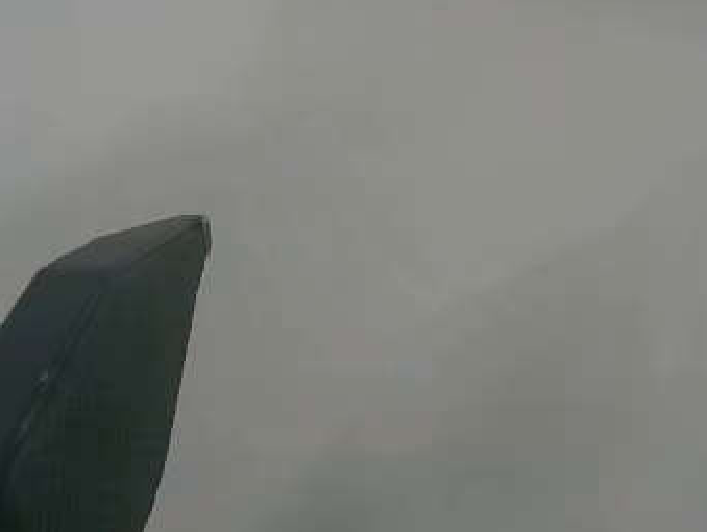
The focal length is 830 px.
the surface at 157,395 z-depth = 8.5 cm
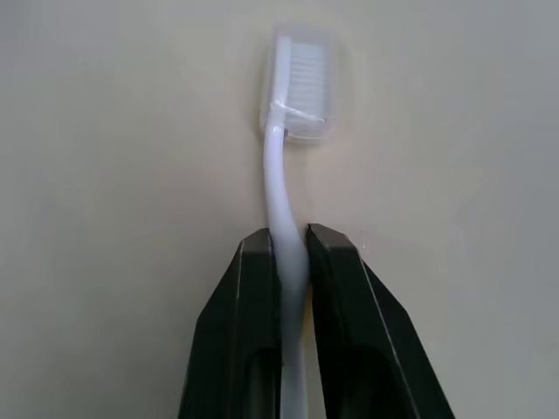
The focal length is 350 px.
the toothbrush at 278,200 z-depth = 9.2 cm
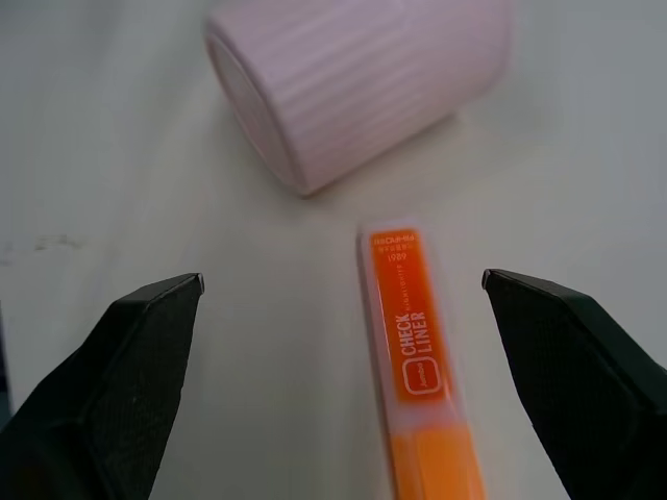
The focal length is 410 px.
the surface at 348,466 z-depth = 12.8 cm
